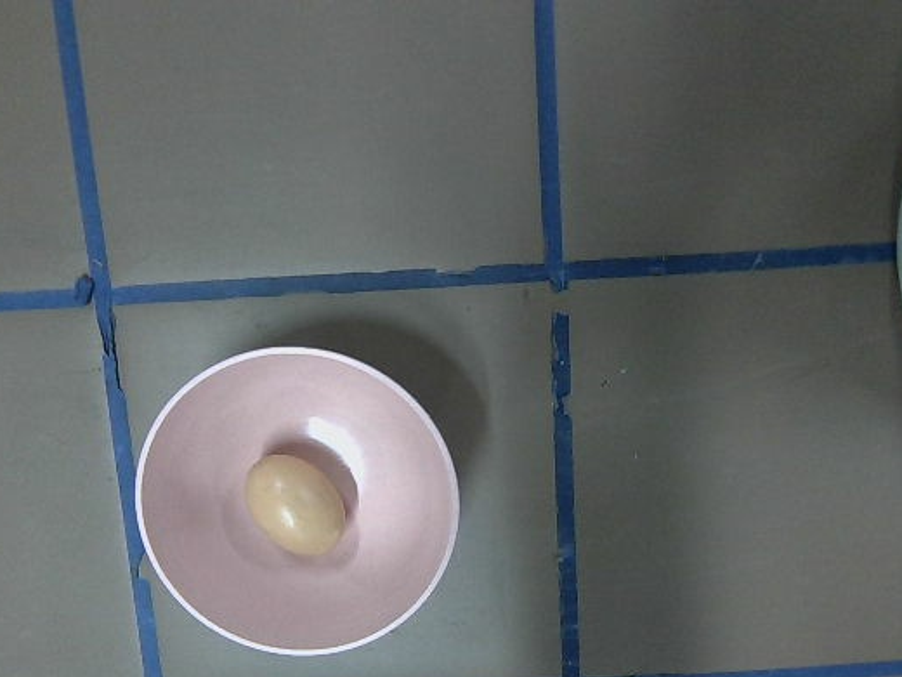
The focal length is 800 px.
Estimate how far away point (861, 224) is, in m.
0.416
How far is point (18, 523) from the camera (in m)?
0.450
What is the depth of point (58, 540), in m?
0.452
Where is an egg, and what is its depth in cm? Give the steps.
Pixel: (295, 502)
Edge pixels: (255, 464), (335, 544)
Apparent span = √((335 − 255)² + (544 − 464)²) = 113 px
True span ≈ 5.8 cm
Distance = focal length × true span ÷ apparent span = 800 × 5.8 ÷ 113 = 41.1 cm
